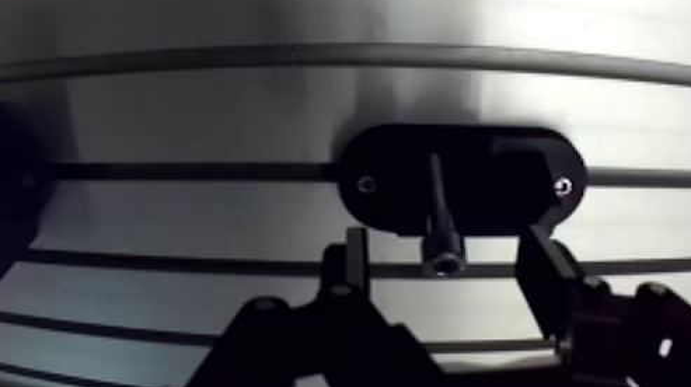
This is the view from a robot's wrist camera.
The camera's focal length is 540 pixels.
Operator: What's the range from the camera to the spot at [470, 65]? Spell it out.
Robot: Twenty centimetres.
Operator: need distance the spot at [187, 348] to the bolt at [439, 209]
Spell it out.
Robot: Seventeen centimetres.
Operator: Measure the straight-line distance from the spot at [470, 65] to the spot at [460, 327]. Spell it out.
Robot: Thirteen centimetres.
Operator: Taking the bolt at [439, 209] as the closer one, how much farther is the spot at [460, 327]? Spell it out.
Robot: Seven centimetres.
